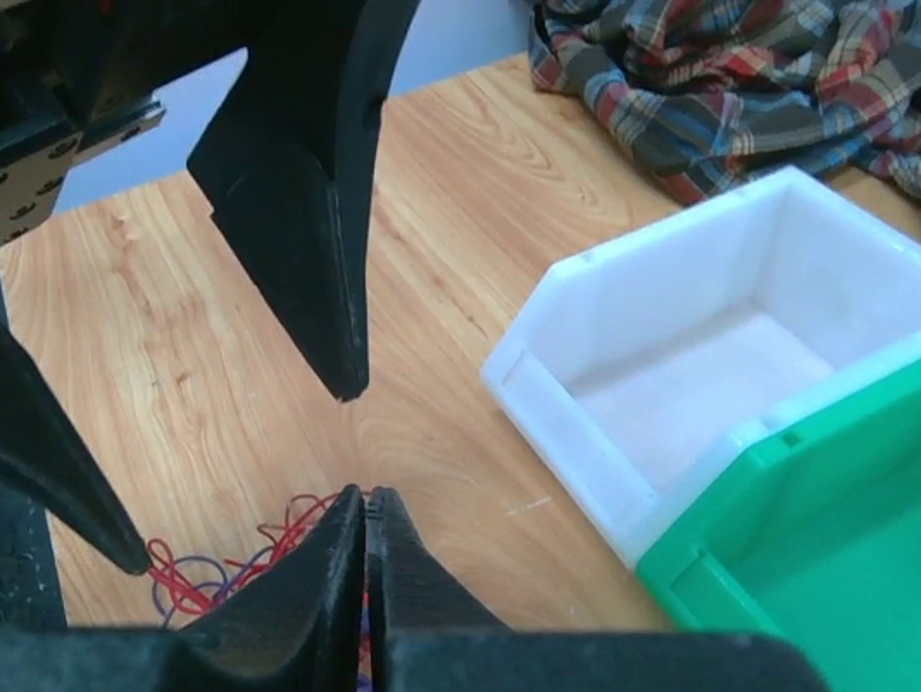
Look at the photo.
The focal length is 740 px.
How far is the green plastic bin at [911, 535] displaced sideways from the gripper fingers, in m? Right by 0.22 m
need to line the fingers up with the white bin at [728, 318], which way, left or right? Right
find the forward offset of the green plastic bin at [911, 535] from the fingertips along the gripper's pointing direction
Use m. Around 0.08 m
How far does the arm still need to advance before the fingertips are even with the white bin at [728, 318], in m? Around 0.22 m
